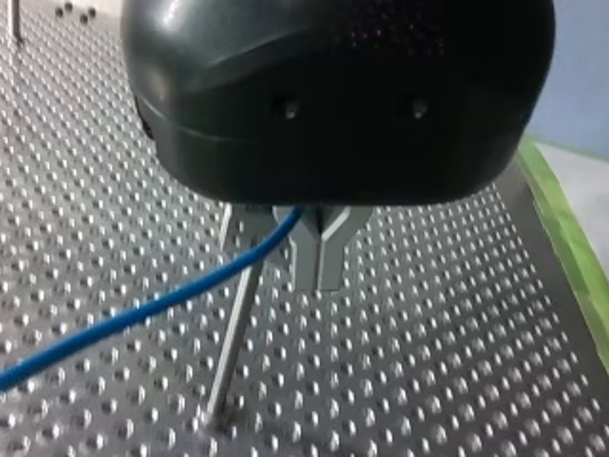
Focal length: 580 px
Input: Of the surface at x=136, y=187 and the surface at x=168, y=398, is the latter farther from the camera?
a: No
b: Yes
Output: a
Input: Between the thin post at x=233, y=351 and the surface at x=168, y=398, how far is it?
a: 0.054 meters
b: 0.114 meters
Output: a
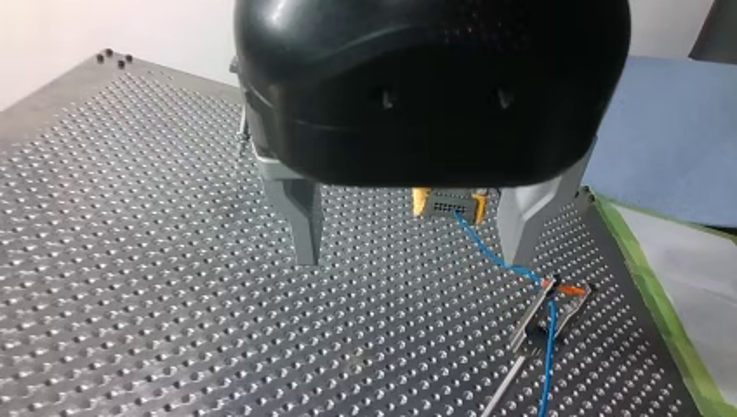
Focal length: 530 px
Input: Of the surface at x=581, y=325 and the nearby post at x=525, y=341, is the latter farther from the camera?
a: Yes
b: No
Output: b
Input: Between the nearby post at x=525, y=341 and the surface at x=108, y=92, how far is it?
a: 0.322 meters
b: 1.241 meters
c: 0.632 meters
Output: c
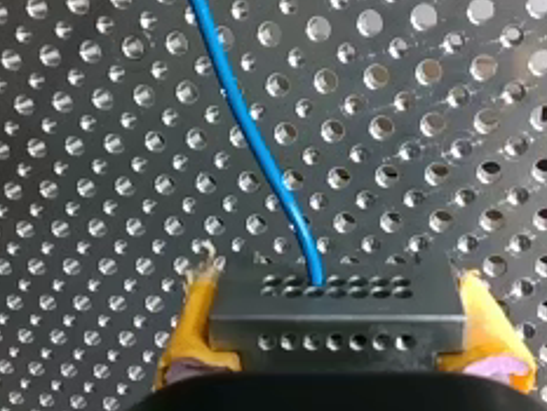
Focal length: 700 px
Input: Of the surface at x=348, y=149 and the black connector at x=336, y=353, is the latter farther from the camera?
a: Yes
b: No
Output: b
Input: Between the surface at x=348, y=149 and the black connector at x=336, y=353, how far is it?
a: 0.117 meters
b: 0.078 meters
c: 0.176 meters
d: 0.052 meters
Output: c
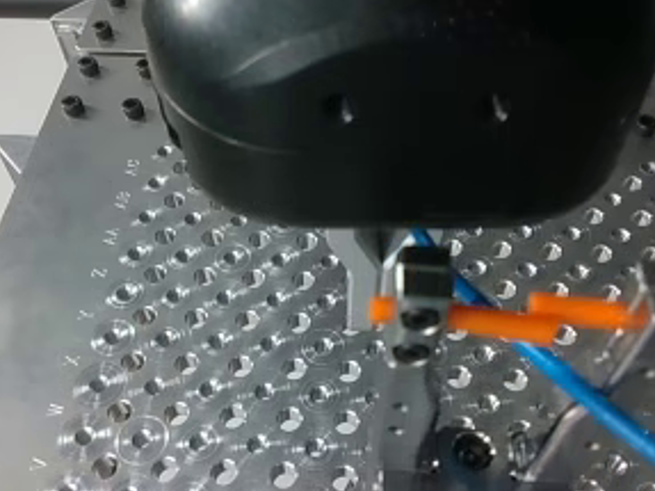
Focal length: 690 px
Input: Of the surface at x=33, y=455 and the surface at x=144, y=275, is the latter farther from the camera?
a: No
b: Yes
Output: b
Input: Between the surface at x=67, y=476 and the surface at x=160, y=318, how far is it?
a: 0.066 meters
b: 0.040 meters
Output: a
